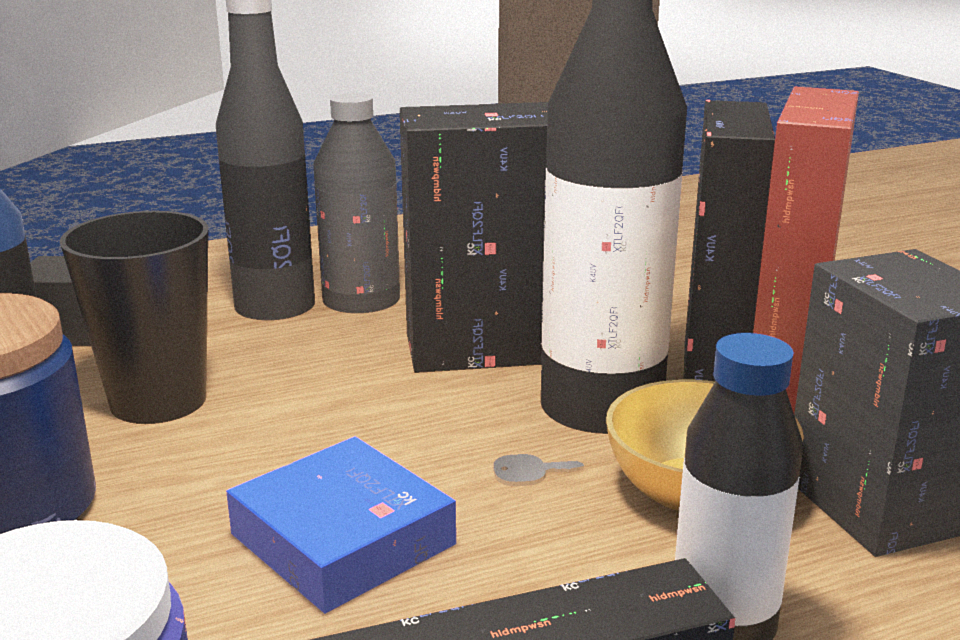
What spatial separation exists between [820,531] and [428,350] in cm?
27.1

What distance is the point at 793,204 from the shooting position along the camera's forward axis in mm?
571

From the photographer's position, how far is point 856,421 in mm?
525

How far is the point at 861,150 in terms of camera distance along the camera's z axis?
4.63 metres

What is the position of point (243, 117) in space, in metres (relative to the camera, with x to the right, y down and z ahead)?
(-0.159, -0.136, 0.727)

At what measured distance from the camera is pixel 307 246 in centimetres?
78.4

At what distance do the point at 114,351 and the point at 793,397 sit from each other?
1.277 ft

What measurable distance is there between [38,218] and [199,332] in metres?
3.50

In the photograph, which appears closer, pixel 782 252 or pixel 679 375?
pixel 782 252

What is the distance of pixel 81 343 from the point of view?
743 mm

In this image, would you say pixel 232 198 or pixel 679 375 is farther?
pixel 232 198

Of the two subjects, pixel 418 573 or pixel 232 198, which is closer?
pixel 418 573

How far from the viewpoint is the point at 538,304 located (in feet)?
2.29

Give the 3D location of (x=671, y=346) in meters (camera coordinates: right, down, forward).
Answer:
(0.132, 0.018, 0.743)

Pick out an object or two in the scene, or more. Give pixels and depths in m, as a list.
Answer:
- bottle [743,482]: 0.431 m

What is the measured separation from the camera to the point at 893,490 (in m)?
0.51

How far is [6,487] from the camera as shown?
0.51 m

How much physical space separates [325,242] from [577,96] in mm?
276
